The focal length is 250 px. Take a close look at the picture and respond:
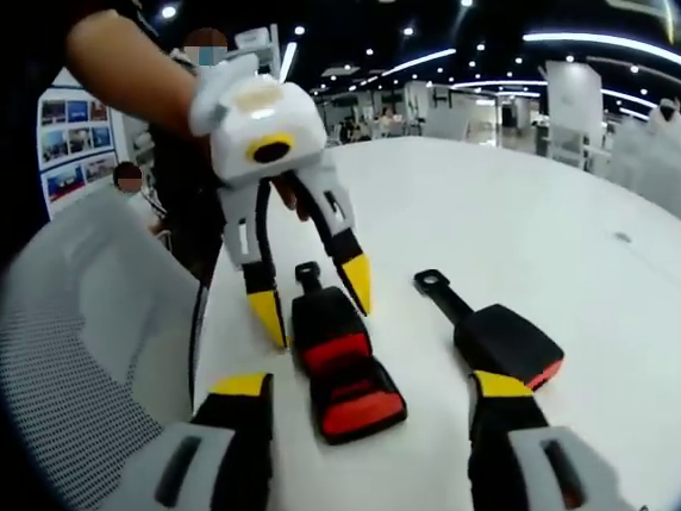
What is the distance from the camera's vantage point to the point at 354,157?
0.961 m

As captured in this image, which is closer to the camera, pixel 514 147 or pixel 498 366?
pixel 498 366

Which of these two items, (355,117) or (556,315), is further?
(355,117)

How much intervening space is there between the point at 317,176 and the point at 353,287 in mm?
87

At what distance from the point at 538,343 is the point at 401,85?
21.574 feet

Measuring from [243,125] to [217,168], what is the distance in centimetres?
3.4

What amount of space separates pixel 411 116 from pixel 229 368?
6.297 meters

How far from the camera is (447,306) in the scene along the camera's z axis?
0.195 meters

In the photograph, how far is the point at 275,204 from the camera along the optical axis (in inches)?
22.09

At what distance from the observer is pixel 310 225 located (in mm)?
408

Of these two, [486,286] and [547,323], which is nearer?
[547,323]

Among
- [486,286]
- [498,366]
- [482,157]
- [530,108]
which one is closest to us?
[498,366]

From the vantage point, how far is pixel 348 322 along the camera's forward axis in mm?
168

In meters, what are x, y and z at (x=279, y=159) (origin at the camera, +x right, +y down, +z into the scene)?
(-0.036, -0.056, 0.135)

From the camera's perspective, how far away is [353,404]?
115 mm

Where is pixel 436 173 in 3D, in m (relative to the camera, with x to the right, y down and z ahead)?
(0.244, -0.216, 0.594)

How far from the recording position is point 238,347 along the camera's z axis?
201 mm

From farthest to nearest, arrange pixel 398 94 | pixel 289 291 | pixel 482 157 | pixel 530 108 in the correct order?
pixel 398 94 > pixel 530 108 > pixel 482 157 > pixel 289 291

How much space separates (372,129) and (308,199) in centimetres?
574.8

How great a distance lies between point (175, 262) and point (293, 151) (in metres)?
0.234

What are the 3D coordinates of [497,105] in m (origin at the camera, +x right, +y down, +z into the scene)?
(3.554, -3.600, 4.266)

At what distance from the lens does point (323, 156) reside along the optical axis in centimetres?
17.5

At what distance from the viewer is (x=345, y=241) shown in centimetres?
18.6
